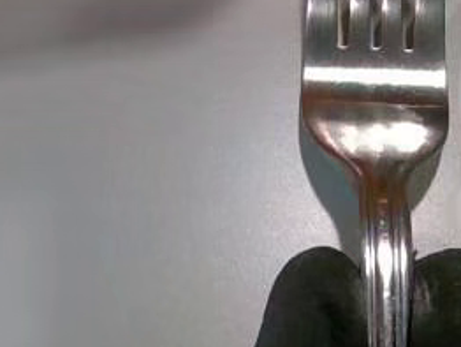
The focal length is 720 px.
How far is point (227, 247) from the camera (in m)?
0.11
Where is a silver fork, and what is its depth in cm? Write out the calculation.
Position in the image: (375, 74)
Opposite edges: (319, 143), (442, 143)
Span in the image = 442 − 319 = 123 px
Actual span ≈ 1.9 cm
Distance from the camera = focal length × actual span ÷ span in the image = 720 × 1.9 ÷ 123 = 11.1 cm
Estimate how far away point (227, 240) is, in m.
0.11
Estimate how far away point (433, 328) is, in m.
0.08
